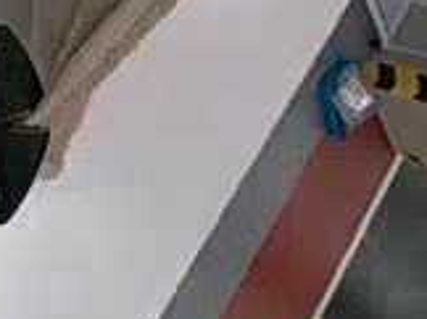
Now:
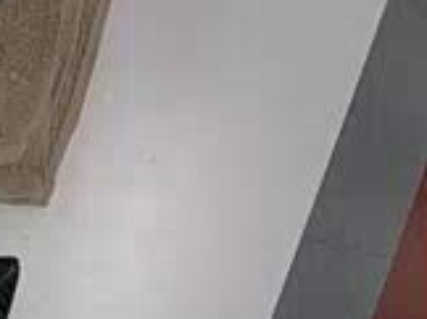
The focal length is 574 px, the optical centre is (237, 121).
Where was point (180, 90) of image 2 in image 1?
[101, 224]
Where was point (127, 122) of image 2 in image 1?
[63, 242]
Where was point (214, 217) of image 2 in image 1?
[100, 312]
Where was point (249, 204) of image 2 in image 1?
[124, 305]
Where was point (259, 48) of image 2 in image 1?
[158, 200]
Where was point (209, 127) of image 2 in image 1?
[113, 250]
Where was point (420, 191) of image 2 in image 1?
[242, 285]
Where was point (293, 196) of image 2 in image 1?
[155, 302]
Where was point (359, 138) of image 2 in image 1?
hidden
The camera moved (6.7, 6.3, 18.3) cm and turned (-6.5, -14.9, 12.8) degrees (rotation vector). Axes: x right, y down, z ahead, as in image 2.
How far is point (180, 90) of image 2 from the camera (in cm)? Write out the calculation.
Same point in image 1: (101, 224)
Lens distortion: small
Without the rotation = (101, 224) rotated by (6.5, 14.9, -12.8) degrees = (270, 167)
Parallax in x = 270 - 180 = 90 px
Pixels from centre = 270 - 237 = 33 px
Depth = (focal length × move right - pixels from centre × move ahead) / parallax = (574 × 6.7 - 33 × 18.3) / 90 = (3845.8 - 603.9) / 90 = 3241.9 / 90 = 36.0 cm
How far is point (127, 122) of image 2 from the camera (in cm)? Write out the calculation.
Same point in image 1: (63, 242)
Lens distortion: small
Without the rotation = (63, 242) rotated by (6.5, 14.9, -12.8) degrees = (240, 190)
Parallax in x = 240 - 127 = 113 px
Pixels from centre = 240 - 237 = 3 px
Depth = (focal length × move right - pixels from centre × move ahead) / parallax = (574 × 6.7 - 3 × 18.3) / 113 = (3845.8 - 54.9) / 113 = 3790.9 / 113 = 33.5 cm
